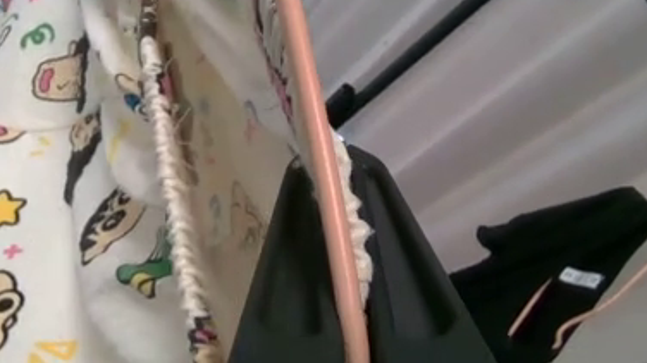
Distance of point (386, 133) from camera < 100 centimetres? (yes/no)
no
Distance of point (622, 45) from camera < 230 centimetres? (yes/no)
yes
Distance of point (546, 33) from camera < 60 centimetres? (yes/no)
no
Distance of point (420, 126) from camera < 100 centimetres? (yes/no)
no
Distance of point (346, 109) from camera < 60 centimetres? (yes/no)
no
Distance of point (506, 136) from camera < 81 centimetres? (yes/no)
no
